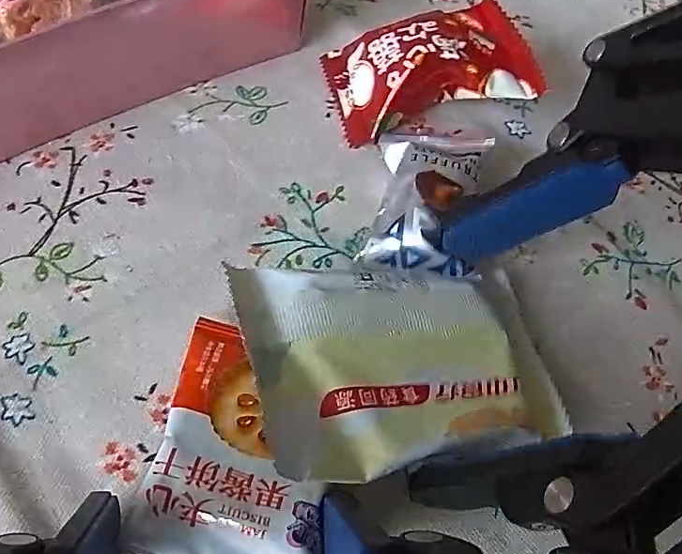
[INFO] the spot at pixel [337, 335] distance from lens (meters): 0.169
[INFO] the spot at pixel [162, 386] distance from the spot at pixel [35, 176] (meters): 0.090
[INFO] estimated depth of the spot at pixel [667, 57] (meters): 0.147
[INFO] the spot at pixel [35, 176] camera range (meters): 0.213
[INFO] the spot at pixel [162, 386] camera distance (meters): 0.176
